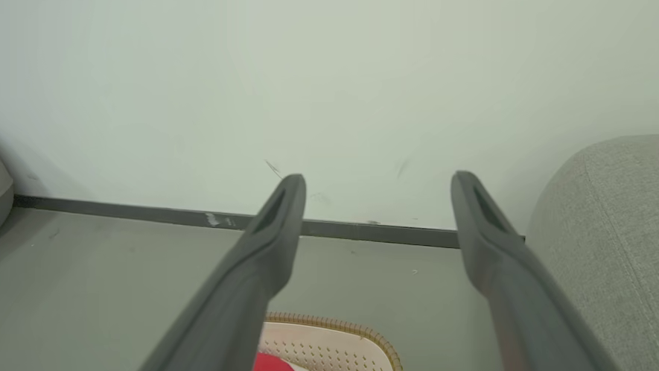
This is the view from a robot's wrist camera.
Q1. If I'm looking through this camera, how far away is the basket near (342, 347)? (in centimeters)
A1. 47.6 centimeters.

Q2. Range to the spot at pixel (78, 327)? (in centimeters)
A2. 71.4 centimeters.

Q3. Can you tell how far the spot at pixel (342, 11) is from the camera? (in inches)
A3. 20.0 inches.

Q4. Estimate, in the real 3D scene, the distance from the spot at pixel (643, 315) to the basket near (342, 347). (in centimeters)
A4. 33.4 centimeters.

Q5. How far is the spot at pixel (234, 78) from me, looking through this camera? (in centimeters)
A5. 63.3 centimeters.

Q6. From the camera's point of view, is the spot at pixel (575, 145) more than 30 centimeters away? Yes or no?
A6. Yes.

